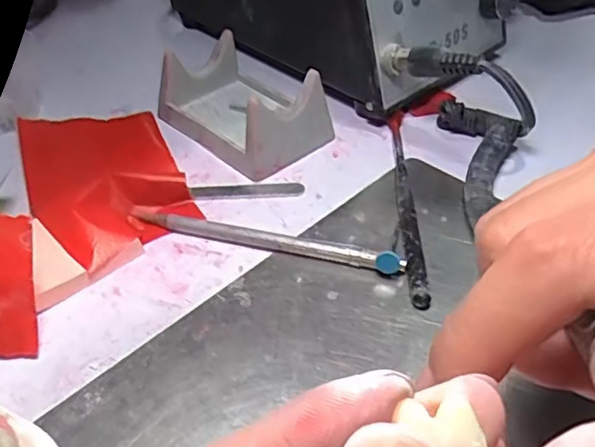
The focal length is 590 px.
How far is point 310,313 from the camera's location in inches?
10.30

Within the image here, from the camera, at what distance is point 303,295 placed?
0.888 feet

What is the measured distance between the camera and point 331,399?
0.317ft

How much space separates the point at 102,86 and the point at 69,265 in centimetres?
18.5

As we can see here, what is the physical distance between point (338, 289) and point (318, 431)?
0.583 feet

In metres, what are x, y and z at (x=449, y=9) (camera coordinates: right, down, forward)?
(0.099, -0.139, 0.387)

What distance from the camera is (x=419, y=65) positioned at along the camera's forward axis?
0.332 meters

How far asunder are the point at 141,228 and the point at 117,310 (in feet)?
0.174

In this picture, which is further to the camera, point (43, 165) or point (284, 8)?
point (284, 8)

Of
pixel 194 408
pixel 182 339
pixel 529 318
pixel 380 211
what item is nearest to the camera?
pixel 529 318

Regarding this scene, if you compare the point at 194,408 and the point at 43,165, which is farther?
the point at 43,165

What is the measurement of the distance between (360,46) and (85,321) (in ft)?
0.709

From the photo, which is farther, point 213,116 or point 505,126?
point 213,116

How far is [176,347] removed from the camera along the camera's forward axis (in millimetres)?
250

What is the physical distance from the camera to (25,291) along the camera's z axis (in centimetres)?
24.5

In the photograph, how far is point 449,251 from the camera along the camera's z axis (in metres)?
0.290

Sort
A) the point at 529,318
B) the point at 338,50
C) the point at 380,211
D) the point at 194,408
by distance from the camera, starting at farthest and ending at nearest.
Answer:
the point at 338,50
the point at 380,211
the point at 194,408
the point at 529,318

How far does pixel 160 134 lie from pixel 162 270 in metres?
0.120

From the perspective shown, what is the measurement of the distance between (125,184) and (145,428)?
0.448 ft

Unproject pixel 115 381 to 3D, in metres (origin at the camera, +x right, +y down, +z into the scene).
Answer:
(-0.073, 0.063, 0.238)

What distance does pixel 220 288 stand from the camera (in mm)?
275

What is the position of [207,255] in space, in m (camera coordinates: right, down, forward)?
(-0.044, 0.016, 0.293)

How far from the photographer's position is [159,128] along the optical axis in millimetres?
379
